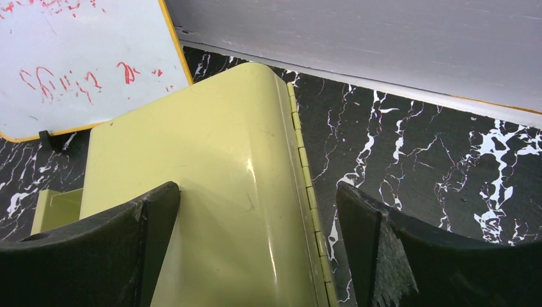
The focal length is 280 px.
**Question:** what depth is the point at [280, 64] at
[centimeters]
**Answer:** 41.5 cm

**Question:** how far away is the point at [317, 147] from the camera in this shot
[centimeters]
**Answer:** 35.2 cm

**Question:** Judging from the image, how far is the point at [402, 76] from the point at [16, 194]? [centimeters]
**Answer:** 60.3 cm

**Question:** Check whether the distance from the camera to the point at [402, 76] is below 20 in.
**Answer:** yes

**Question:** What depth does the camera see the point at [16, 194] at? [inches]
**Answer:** 17.3 in

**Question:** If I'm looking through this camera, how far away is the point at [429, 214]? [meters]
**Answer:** 0.294 m

